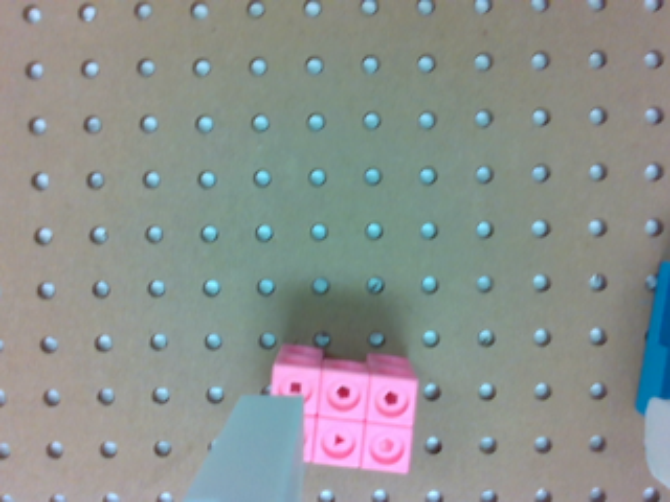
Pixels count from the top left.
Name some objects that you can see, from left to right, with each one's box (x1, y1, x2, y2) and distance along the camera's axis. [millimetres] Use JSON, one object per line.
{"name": "pink toy block", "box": [270, 345, 322, 416], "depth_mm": 259}
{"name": "pink toy block", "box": [304, 416, 316, 462], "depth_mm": 260}
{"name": "pink toy block", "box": [312, 418, 364, 469], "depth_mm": 262}
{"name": "pink toy block", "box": [318, 360, 368, 420], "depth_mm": 260}
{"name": "pink toy block", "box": [362, 423, 412, 475], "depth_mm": 262}
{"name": "pink toy block", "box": [366, 353, 419, 427], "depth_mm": 259}

